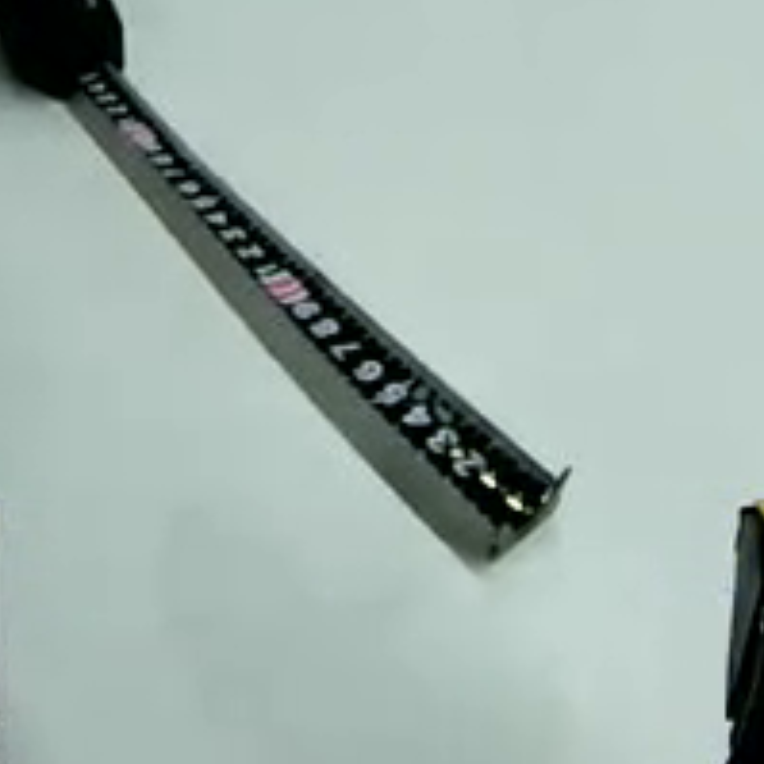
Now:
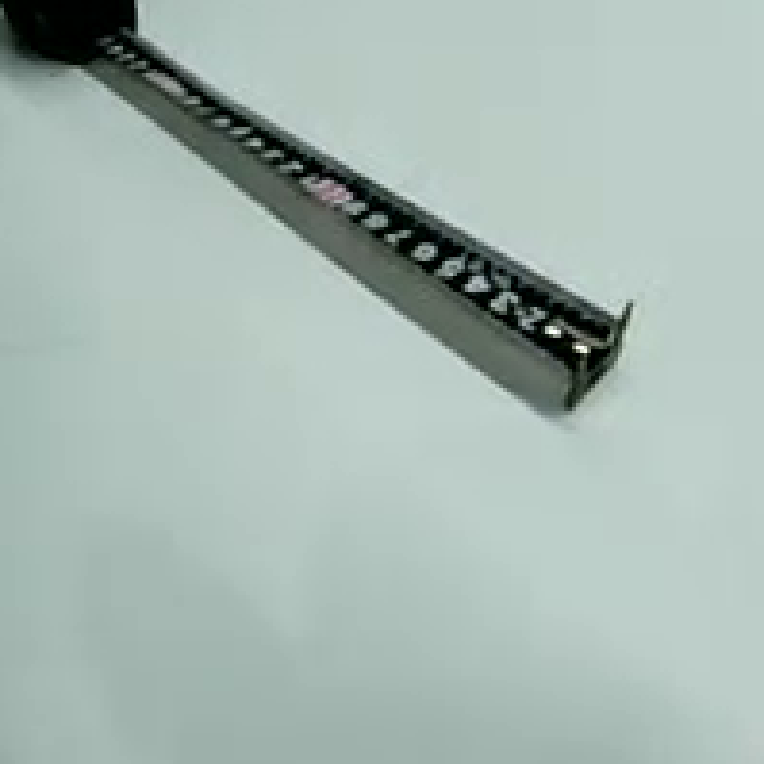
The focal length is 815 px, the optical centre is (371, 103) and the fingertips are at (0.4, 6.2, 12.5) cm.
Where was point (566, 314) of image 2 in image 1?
[503, 463]
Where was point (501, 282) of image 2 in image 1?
[442, 416]
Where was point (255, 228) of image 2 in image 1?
[207, 308]
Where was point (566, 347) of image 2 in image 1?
[497, 500]
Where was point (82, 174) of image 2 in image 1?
[49, 216]
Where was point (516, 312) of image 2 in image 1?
[452, 454]
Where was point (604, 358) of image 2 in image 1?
[534, 517]
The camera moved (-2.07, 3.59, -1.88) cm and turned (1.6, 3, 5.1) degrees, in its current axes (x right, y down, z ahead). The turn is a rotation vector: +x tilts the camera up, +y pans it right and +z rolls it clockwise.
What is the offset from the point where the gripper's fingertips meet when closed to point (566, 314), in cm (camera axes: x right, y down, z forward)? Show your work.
Same point in image 1: (503, 463)
Lens distortion: too large to triangulate
Depth by eye ≈ 20.4 cm
Right of the camera ≈ 5.1 cm
Down from the camera ≈ 5.5 cm
Offset = (right, down, depth) − fingertips = (5.1, 5.5, 20.4) − (0.4, 6.2, 12.5) = (4.7, -0.7, 7.9) cm
Would closing now pinch that exact spot? no
